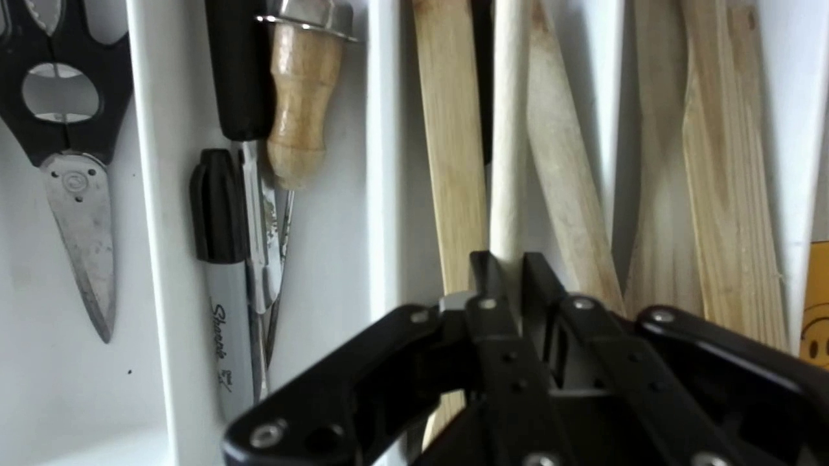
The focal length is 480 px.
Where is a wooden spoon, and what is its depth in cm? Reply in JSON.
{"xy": [510, 130], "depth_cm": 15.9}
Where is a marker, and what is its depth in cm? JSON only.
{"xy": [227, 324], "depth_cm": 22.6}
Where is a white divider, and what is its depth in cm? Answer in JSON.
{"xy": [383, 162], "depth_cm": 19.4}
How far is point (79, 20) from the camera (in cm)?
20.5
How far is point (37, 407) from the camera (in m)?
0.237
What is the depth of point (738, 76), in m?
0.215
